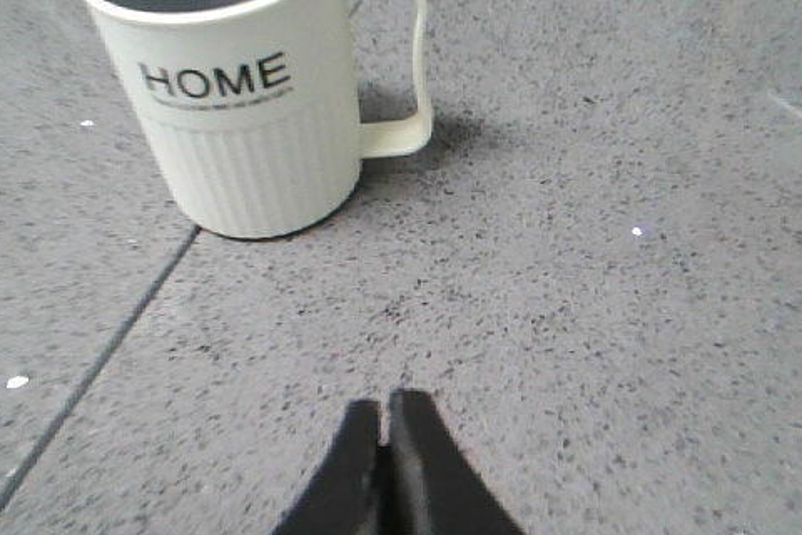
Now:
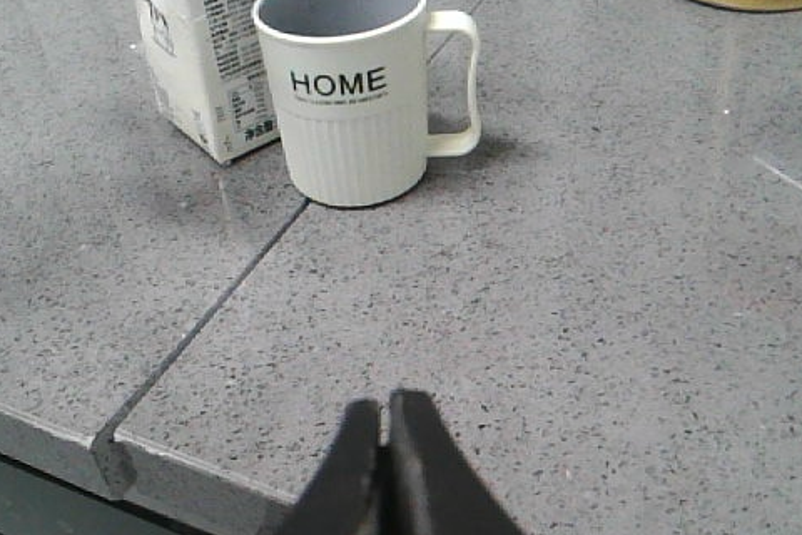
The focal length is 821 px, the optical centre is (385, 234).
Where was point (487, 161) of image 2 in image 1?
[444, 156]
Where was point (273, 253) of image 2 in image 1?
[147, 318]
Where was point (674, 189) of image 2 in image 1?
[701, 195]
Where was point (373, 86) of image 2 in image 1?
[269, 80]
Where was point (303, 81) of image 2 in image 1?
[160, 77]
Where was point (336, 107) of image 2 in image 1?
[216, 114]
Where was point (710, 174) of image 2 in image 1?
[749, 169]
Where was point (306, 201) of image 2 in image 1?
[195, 230]
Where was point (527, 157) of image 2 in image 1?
[498, 149]
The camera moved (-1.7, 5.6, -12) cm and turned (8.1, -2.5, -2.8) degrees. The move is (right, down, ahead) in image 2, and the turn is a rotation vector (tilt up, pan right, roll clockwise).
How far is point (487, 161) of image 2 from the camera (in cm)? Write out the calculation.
Match in image 1: (444, 156)
Lens distortion: small
Without the rotation = (444, 156) rotated by (-8.1, 2.5, 2.8) degrees = (481, 276)
Disparity in y = 276 - 161 = 115 px
Pixels from centre = 276 - 234 = 42 px
Depth = (focal length * move down - pixels from centre * move ahead) / disparity = (821 * 5.6 - 42 * (-12)) / 115 = (4597.6 - (-504)) / 115 = 5101.6 / 115 = 44.4 cm
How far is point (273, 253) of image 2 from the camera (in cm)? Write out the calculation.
Match in image 1: (147, 318)
Lens distortion: small
Without the rotation = (147, 318) rotated by (-8.1, 2.5, 2.8) degrees = (174, 425)
Disparity in y = 425 - 253 = 172 px
Pixels from centre = 425 - 234 = 191 px
Depth = (focal length * move down - pixels from centre * move ahead) / disparity = (821 * 5.6 - 191 * (-12)) / 172 = (4597.6 - (-2292)) / 172 = 6889.6 / 172 = 40.1 cm
